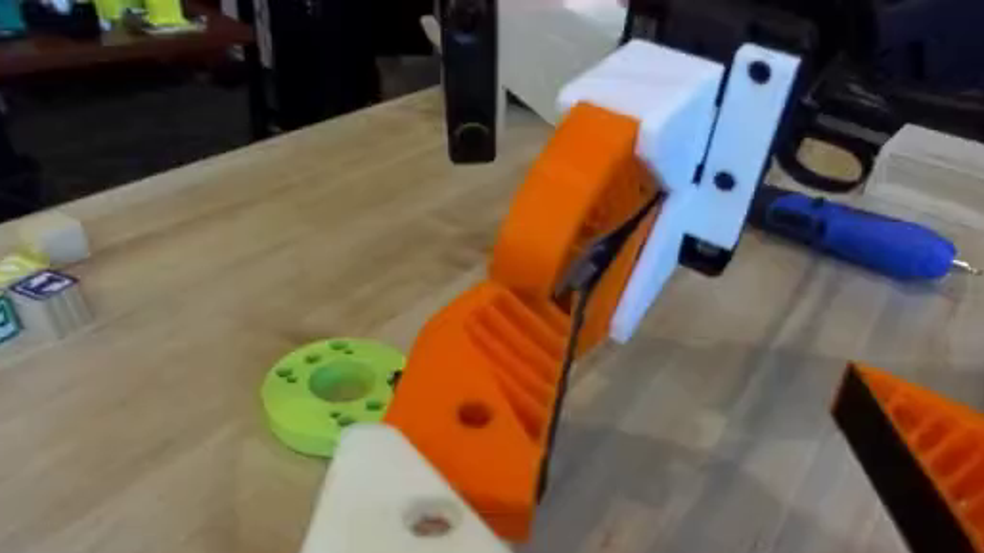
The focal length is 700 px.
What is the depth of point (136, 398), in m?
0.40
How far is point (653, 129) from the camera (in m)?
0.19
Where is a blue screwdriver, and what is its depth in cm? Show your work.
Pixel: (879, 242)
Endpoints: (859, 263), (872, 213)
Size in the image = √((872 − 859)² + (263 − 213)²) = 52 px
Physical size ≈ 4.4 cm
Depth = focal length × physical size ÷ size in the image = 700 × 4.4 ÷ 52 = 59.2 cm
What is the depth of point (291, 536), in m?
0.34
